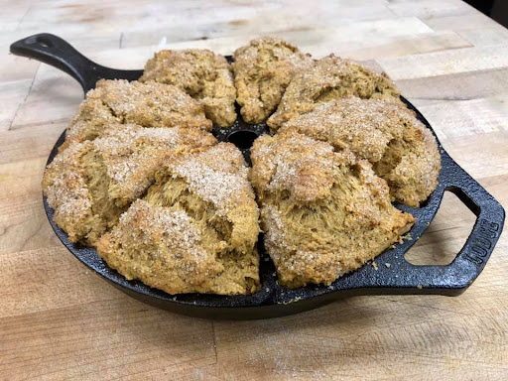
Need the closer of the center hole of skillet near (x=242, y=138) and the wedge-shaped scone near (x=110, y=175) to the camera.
The wedge-shaped scone.
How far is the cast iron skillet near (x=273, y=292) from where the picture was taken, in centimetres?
Approx. 34.1 cm.
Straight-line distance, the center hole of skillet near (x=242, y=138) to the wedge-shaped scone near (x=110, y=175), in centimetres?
Approx. 10.5 cm.
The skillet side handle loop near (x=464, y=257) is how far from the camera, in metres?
Approx. 0.345 m.
